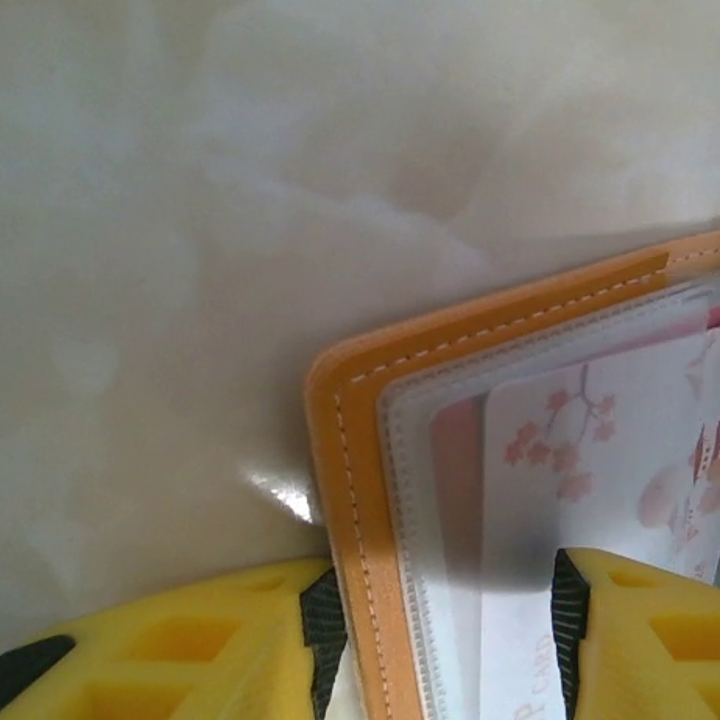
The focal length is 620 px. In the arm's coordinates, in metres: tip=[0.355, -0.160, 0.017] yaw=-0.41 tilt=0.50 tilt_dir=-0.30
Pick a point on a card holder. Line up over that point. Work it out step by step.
Card holder: pixel (359, 381)
Going straight down, the gripper lands at: (445, 574)
Error right in the image ≈ -0.012 m
Error up in the image ≈ 0.036 m
Image right, in the arm's axes = (cos(yaw), sin(yaw)) = (cos(-0.41), sin(-0.41)) = (0.917, -0.399)
Image up, in the arm's axes = (-sin(yaw), cos(yaw)) = (0.399, 0.917)
Move = error right · image right + error up · image up = -0.012 · (0.917, -0.399) + 0.036 · (0.399, 0.917) = (0.003, 0.038) m
Goal = tip + move = (0.355, -0.160) + (0.003, 0.038) = (0.358, -0.122) m
Distance to move = √(0.003² + 0.038²) = 0.038 m
Lined up already (within 0.02 m)? 0.038 ≥ 0.02, so no
